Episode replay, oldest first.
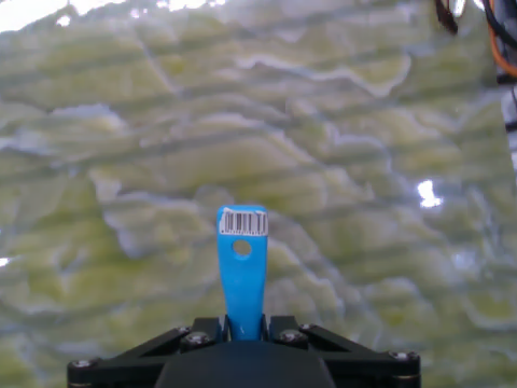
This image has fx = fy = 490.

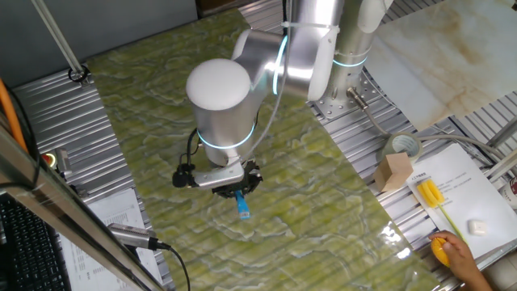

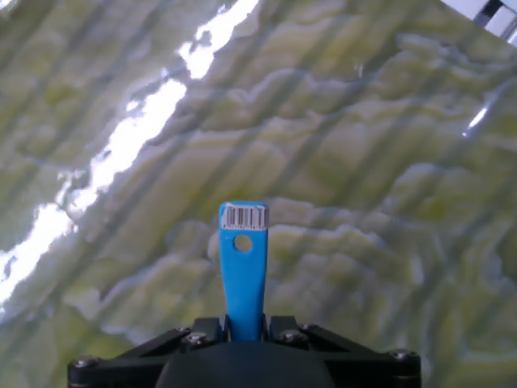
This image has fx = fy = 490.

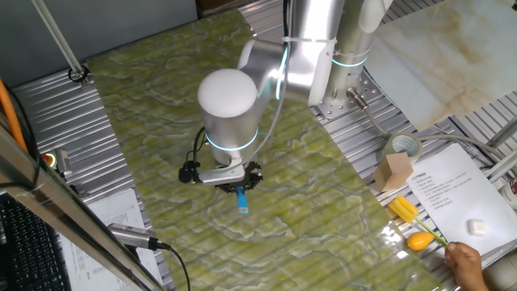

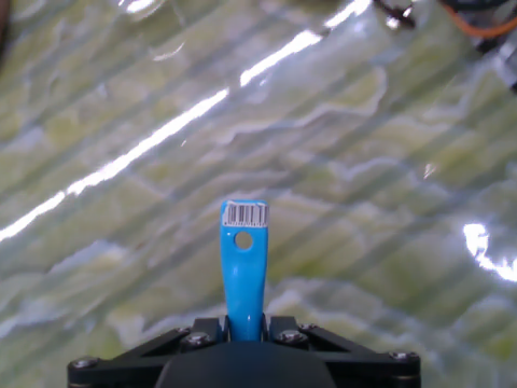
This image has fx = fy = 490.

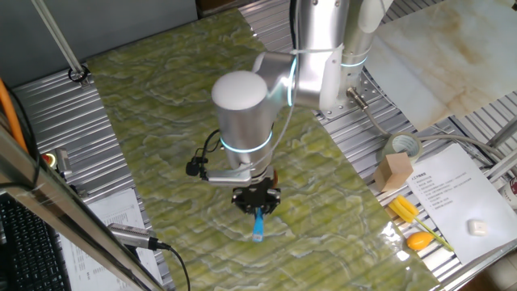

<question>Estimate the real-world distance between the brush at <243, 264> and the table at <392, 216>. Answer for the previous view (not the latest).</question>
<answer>21.8 cm.</answer>
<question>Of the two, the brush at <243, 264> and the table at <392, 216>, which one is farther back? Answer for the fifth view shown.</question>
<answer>The table.</answer>
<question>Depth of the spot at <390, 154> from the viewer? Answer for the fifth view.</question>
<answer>36.1 cm.</answer>
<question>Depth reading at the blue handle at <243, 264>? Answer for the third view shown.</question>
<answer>15.7 cm.</answer>
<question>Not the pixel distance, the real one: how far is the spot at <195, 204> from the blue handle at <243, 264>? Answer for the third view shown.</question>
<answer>20.2 cm.</answer>
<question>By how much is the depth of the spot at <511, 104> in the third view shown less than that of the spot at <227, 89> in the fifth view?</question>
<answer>5.9 cm.</answer>
